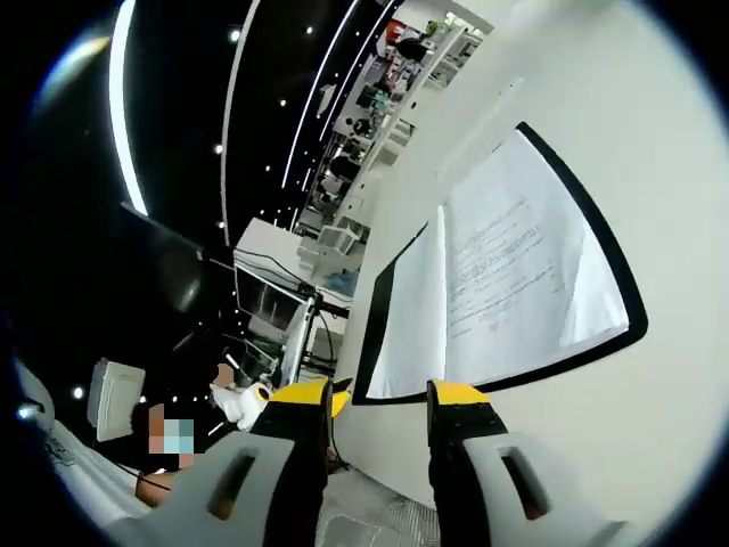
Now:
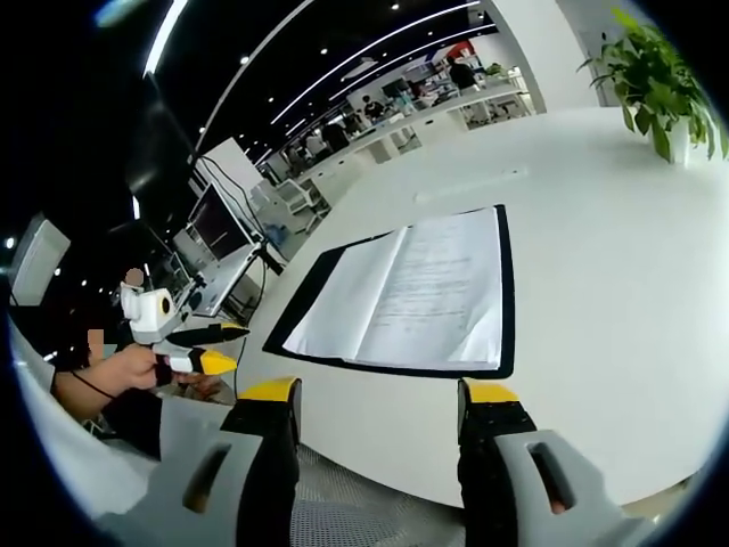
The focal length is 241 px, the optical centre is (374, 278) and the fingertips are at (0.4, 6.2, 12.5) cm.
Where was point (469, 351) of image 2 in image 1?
[583, 321]
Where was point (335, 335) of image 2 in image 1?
[415, 365]
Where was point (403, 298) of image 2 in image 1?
[473, 288]
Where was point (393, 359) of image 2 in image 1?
[490, 372]
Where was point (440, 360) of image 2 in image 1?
[549, 350]
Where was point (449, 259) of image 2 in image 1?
[502, 212]
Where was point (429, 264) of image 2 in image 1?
[484, 232]
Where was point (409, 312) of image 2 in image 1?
[487, 304]
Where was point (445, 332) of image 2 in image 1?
[541, 307]
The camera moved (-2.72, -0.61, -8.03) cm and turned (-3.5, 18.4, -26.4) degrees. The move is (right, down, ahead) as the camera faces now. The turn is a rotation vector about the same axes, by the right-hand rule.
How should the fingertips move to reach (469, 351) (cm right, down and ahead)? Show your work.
Same point in image 1: (583, 321)
Lens distortion: too large to triangulate
Depth ≈ 22.7 cm
Right of the camera ≈ 9.8 cm
Down from the camera ≈ 7.6 cm
From the fingertips = (right, down, depth) − fingertips = (9.8, 7.6, 22.7) − (0.4, 6.2, 12.5) = (9.4, 1.4, 10.2) cm
Between the fingers? no
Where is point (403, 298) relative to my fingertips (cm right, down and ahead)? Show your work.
Same point in image 1: (473, 288)
Lens distortion: too large to triangulate
Depth ≈ 34.2 cm
Right of the camera = (x − centre x) × depth / focal length = (403 − 374) × 34.2 / 241 = 4.1 cm
Down from the camera = (y − centre y) × depth / focal length = (298 − 278) × 34.2 / 241 = 2.8 cm
From the fingertips = (right, down, depth) − fingertips = (4.1, 2.8, 34.2) − (0.4, 6.2, 12.5) = (3.7, -3.4, 21.7) cm
Between the fingers? no
